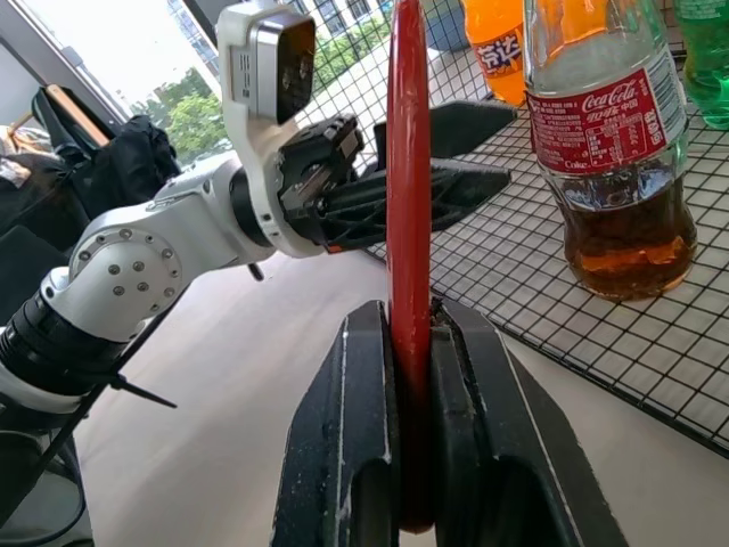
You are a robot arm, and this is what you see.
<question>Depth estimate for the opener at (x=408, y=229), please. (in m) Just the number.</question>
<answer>0.07</answer>
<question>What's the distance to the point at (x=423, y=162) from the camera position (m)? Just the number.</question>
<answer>0.08</answer>
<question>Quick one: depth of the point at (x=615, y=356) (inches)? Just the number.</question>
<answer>8</answer>
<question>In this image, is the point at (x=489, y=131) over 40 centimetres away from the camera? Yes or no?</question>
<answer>No</answer>
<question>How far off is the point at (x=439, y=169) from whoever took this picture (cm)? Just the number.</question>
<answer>19</answer>
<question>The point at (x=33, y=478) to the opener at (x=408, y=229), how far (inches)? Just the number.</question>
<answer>12</answer>
